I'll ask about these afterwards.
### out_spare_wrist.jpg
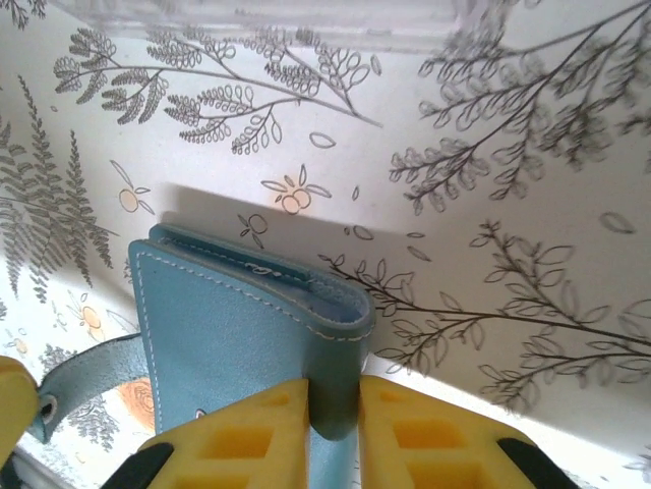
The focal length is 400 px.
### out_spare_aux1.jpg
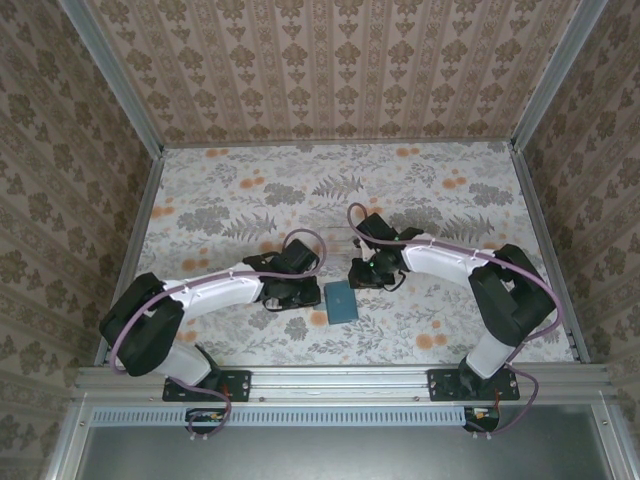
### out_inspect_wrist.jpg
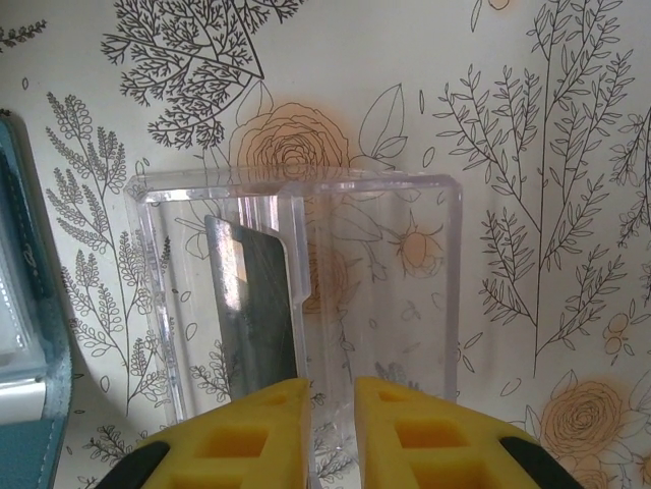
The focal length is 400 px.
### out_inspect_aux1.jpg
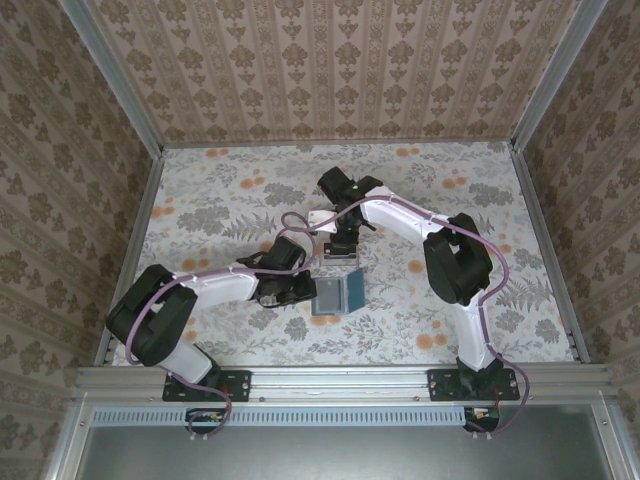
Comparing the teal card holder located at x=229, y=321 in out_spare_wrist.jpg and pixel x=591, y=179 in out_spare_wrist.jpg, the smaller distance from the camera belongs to pixel x=591, y=179 in out_spare_wrist.jpg.
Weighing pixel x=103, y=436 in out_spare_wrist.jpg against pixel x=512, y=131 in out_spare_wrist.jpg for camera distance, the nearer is pixel x=512, y=131 in out_spare_wrist.jpg.
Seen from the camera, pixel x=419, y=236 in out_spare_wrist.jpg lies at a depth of 8.9 centimeters.
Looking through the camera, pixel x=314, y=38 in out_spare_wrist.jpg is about 8.5 centimeters away.
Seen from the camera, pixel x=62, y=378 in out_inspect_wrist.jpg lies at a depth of 13.4 centimeters.
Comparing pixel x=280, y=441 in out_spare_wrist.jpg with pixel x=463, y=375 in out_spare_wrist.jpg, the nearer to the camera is pixel x=280, y=441 in out_spare_wrist.jpg.
